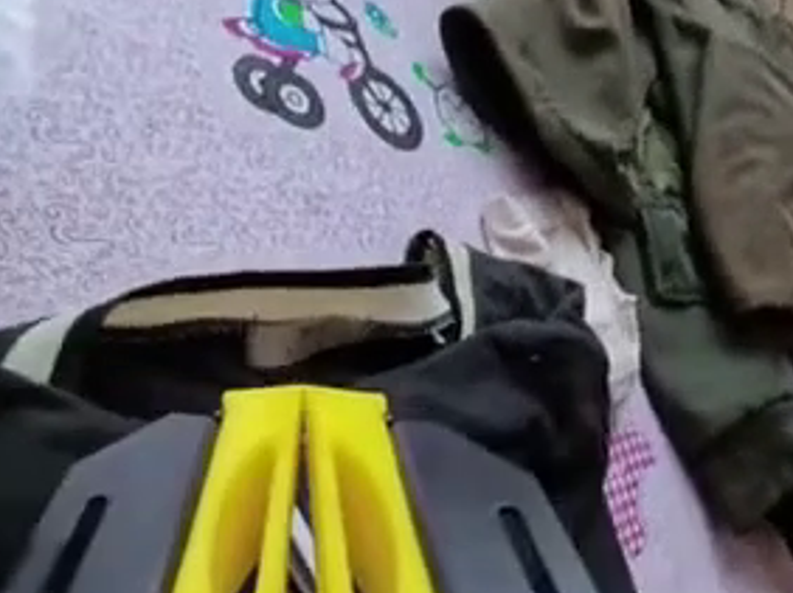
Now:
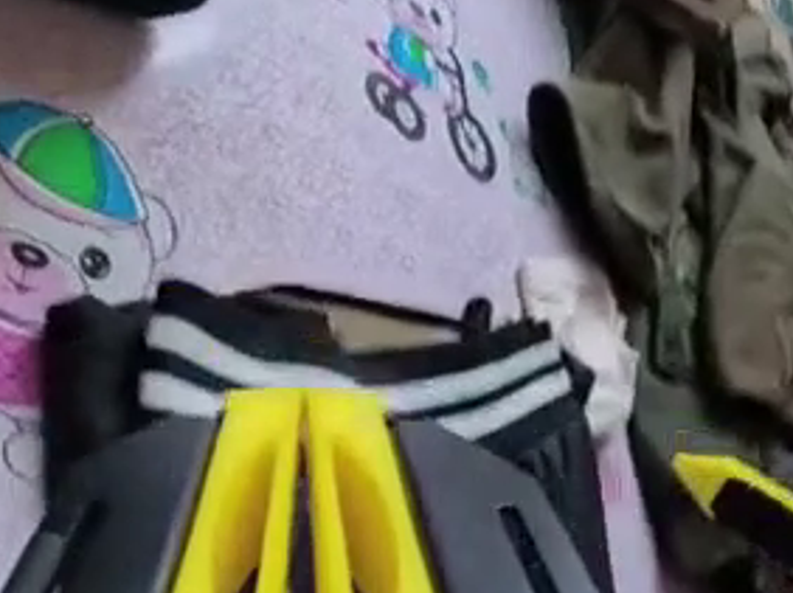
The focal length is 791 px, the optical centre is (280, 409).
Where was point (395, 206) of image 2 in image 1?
[306, 219]
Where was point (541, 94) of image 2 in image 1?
[454, 21]
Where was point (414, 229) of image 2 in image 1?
[337, 238]
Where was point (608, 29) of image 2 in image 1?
out of view
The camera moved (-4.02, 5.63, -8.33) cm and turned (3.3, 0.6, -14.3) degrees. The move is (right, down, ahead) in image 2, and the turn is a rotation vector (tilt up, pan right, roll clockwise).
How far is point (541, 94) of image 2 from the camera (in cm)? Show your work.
In image 1: (454, 21)
Lens distortion: too large to triangulate
Depth ≈ 56.8 cm
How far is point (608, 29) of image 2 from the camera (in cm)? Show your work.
In image 1: out of view, so can't triangulate
Depth ≈ 67.8 cm
